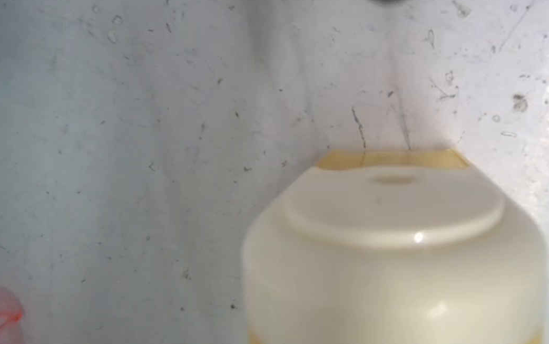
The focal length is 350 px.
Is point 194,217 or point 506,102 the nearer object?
point 506,102

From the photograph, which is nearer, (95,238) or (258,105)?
(258,105)

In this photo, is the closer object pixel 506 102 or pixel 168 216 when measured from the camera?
pixel 506 102

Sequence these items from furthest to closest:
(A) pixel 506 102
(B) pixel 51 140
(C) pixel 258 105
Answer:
(B) pixel 51 140 → (C) pixel 258 105 → (A) pixel 506 102

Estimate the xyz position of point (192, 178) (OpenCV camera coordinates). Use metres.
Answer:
(-0.026, 0.002, 0.136)

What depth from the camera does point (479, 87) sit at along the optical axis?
9.9 cm

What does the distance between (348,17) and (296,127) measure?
38 mm

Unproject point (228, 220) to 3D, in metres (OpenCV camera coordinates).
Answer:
(-0.014, 0.015, 0.135)

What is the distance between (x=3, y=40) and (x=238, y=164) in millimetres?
85

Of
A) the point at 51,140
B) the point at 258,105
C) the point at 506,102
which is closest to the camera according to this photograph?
the point at 506,102

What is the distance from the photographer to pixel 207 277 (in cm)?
14.2

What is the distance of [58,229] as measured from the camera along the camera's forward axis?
155mm

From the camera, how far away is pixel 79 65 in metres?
0.140

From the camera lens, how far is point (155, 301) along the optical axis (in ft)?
0.494

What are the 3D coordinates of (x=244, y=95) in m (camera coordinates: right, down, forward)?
(-0.009, -0.024, 0.124)

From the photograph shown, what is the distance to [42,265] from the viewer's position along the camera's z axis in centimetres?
16.0

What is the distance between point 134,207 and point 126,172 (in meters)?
0.012

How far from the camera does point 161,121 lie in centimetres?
13.5

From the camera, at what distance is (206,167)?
13.4cm

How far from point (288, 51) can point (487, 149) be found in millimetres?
72

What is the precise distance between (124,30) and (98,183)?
1.98 inches

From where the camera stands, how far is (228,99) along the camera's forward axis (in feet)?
0.415

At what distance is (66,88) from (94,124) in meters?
0.014
